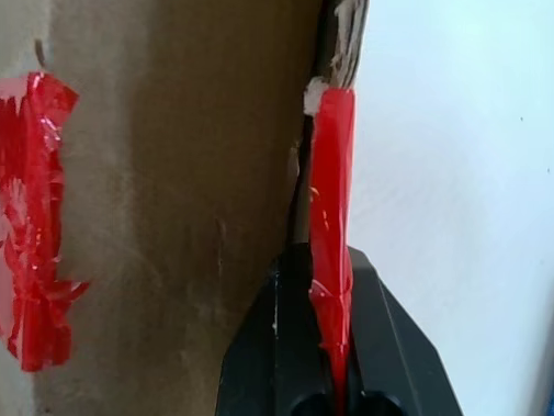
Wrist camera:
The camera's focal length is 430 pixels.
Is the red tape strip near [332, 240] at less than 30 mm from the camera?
No

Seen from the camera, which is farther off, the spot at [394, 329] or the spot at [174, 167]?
The spot at [174, 167]

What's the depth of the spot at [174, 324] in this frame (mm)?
90 mm

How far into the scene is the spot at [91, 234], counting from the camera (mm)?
81 mm

